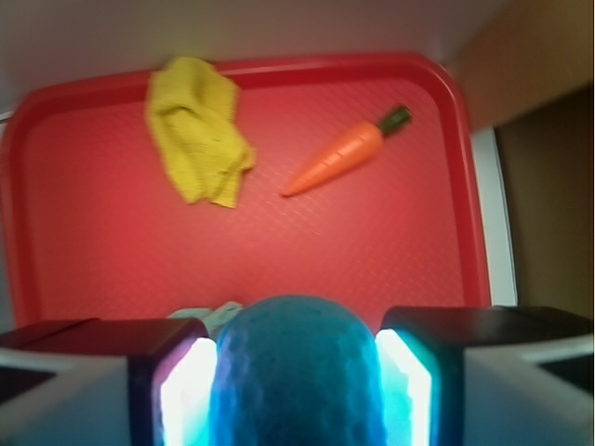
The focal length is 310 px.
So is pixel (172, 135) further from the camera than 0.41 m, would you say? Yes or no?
no
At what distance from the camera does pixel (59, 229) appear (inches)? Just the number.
9.7
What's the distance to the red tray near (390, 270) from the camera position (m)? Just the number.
0.269
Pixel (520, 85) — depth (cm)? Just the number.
20.5
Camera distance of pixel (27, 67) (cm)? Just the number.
21.2
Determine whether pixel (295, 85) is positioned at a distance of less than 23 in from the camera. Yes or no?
yes
